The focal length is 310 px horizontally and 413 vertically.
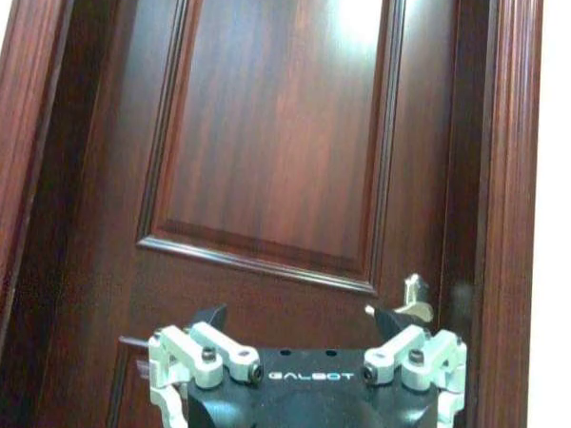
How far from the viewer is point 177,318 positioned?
53.9 centimetres

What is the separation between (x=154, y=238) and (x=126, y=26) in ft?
1.017

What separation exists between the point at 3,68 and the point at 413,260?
2.301 feet

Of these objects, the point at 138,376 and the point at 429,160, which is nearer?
the point at 138,376

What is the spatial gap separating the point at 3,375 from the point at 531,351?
2.552ft

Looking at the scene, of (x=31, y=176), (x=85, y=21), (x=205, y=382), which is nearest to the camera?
(x=205, y=382)

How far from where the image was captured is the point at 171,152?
0.568 metres

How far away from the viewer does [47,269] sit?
0.493m

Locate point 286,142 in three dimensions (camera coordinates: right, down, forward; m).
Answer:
(0.004, -0.101, 0.581)

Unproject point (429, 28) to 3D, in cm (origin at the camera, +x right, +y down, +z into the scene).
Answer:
(29.0, -28.0, 61.4)

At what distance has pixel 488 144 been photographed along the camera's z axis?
49.7 centimetres

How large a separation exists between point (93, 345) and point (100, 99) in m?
0.329

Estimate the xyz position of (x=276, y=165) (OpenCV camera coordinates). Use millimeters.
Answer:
(-15, -67, 575)

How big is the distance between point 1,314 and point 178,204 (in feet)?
0.884

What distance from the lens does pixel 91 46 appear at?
21.09 inches

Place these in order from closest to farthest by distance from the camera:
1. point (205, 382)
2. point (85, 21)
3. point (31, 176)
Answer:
point (205, 382) → point (31, 176) → point (85, 21)

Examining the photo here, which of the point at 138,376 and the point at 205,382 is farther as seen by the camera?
the point at 138,376

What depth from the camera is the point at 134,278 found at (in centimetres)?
54.2

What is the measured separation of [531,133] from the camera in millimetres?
480

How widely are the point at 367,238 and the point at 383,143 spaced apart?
0.462 feet

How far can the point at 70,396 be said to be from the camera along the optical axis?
51.7 cm

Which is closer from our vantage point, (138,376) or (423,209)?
(138,376)

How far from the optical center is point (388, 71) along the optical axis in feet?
1.977
